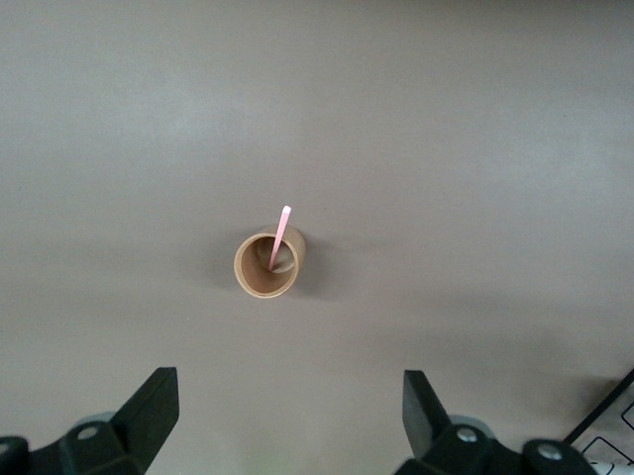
How far do the fingertips need to slide left or right to match up with the chopstick at (285, 217)? Tell me briefly. -> Approximately 2.1 cm left.
How far do the fingertips need to slide left or right to match up with the brown cup at (267, 265)? Tell me briefly. -> Approximately 6.3 cm left.
How far in front of the tool tip does the chopstick at (285, 217) sit along the approach axis, ignoring sideways offset? Tell me briefly. -> Around 23.8 cm forward.
in my own camera frame should I move up or down so I'm pointing straight at the chopstick at (285, 217)
Answer in a sentence. -> Shift up.
In the approach direction, what's the distance between the fingertips and the brown cup at (267, 265)? Tell me briefly. -> Approximately 41.7 cm.
